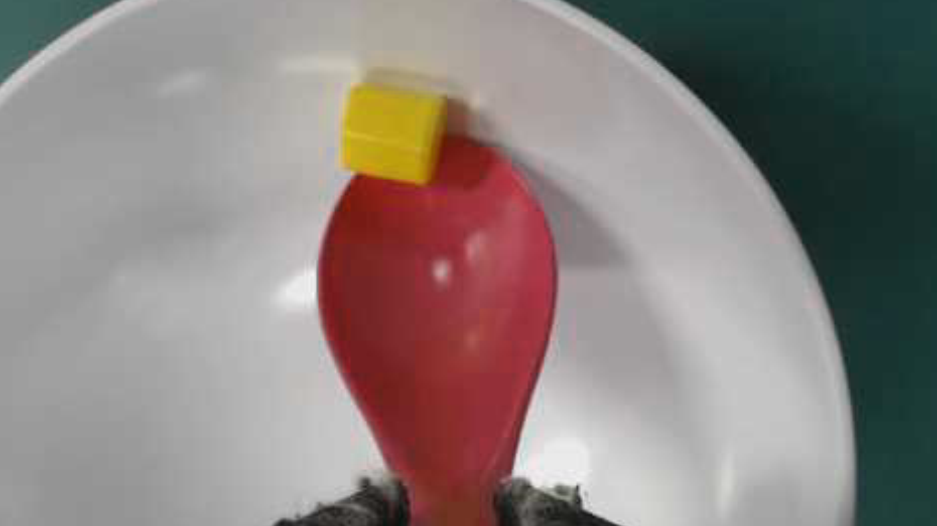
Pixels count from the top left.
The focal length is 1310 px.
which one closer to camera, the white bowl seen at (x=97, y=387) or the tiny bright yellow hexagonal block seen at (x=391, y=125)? I'd say the tiny bright yellow hexagonal block.
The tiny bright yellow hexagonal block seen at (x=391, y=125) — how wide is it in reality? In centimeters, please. Best guess: 1.4 cm.
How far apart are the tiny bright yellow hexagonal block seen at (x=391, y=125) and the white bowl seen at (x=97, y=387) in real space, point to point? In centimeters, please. Around 7.7 cm, point to point.
